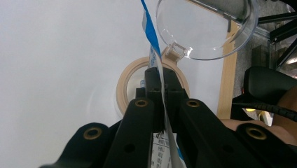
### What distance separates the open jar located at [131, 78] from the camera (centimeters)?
16.0 cm or so.

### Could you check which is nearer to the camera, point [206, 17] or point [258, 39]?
Should be point [206, 17].

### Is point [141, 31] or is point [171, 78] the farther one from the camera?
Point [141, 31] is the farther one.

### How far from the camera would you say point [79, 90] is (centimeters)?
Roughly 23.1 cm.

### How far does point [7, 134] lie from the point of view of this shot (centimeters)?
It's 19.8 cm away.

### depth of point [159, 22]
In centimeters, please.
I'd estimate 13.7 cm.

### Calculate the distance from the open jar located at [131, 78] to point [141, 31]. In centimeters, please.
roughly 15.0 cm

